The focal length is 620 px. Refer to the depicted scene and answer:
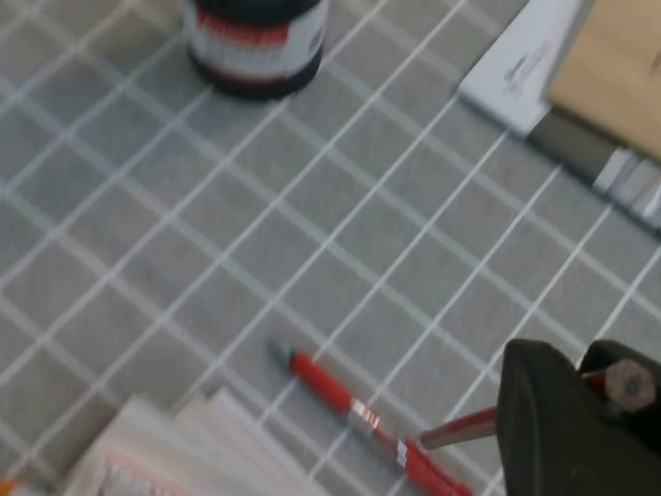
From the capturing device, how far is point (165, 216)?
35.9 cm

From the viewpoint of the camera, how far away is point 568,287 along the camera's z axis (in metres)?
0.37

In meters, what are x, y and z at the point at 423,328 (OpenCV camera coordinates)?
(0.057, 0.041, 0.356)

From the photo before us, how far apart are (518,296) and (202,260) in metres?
0.18

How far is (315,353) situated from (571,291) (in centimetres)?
15.5

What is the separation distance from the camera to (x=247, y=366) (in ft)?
1.12

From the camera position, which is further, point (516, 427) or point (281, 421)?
point (281, 421)

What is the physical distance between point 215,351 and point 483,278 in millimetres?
160

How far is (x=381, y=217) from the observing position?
1.217 ft

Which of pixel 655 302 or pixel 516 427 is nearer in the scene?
pixel 516 427

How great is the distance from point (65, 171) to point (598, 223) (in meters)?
0.32

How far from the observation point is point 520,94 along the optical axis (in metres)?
0.40

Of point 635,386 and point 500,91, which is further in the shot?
point 500,91

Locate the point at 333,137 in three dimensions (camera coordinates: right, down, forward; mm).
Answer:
(6, -72, 382)

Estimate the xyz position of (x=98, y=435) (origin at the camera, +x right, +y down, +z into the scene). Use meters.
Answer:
(-0.116, 0.092, 0.324)

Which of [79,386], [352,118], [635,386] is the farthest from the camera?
[352,118]

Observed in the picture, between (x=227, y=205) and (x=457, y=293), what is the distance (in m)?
0.14

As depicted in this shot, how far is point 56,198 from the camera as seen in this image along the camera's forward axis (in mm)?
356

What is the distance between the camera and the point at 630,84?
0.40m

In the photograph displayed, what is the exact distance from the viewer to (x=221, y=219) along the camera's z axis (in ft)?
1.19

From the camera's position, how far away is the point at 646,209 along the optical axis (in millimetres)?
383

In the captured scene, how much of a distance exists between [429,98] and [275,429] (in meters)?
0.22

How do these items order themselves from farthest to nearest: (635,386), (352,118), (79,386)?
(352,118), (79,386), (635,386)
